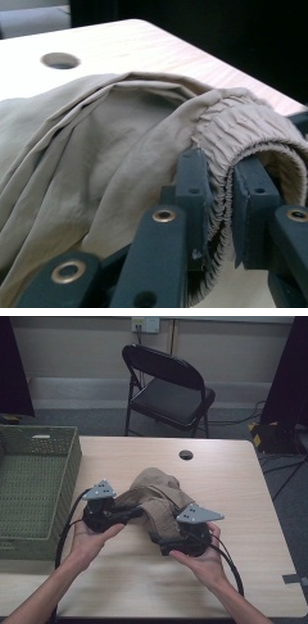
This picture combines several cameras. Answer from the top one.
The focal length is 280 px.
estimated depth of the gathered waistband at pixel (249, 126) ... 9.4 cm.
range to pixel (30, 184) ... 15.6 cm.
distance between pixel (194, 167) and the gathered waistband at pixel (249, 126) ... 2.5 cm.
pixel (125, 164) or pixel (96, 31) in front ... Pixel (125, 164).
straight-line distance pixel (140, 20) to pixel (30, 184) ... 51.8 cm.
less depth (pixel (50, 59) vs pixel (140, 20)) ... Pixel (50, 59).
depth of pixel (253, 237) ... 7.7 cm.
